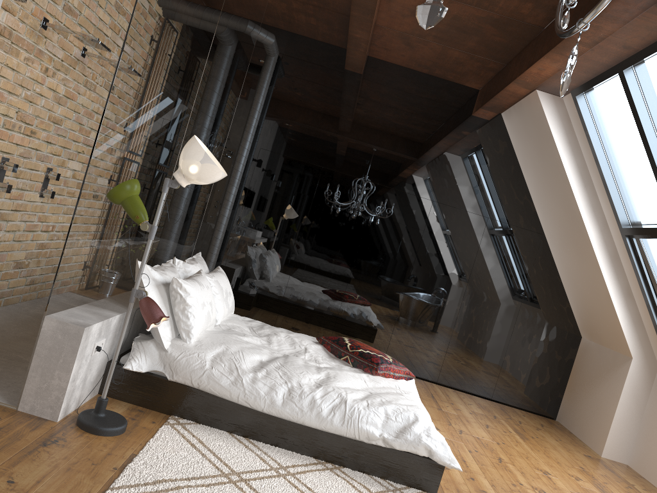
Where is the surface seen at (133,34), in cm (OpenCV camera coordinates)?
(-98, -106, 286)

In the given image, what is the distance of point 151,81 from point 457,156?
13.4 ft

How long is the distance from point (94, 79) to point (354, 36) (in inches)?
92.9

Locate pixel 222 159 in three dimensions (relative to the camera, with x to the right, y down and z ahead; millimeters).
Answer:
(-1215, -995, 6512)

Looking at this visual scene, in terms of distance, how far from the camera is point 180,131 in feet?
13.4

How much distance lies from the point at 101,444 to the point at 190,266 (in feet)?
5.89

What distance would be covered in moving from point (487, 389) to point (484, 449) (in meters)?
2.07

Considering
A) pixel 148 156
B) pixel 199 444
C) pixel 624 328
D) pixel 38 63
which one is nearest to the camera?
pixel 199 444

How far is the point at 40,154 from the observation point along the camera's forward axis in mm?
4354

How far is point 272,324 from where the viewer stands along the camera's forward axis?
21.5 feet

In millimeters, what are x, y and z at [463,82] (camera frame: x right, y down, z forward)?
(1521, -1846, 6408)

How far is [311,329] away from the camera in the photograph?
6.56 metres

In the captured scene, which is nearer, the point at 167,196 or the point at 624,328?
the point at 167,196

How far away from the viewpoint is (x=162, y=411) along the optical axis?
132 inches

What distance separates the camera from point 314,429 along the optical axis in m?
3.35

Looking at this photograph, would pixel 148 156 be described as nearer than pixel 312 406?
No

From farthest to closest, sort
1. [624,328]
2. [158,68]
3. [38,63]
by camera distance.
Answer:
[624,328], [38,63], [158,68]

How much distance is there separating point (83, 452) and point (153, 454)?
325 millimetres

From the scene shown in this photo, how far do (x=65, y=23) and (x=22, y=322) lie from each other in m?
2.22

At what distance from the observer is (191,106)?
4.16 meters

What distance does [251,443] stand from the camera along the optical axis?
329 centimetres

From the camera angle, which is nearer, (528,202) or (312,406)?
(312,406)

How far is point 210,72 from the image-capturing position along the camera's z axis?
4.38 meters
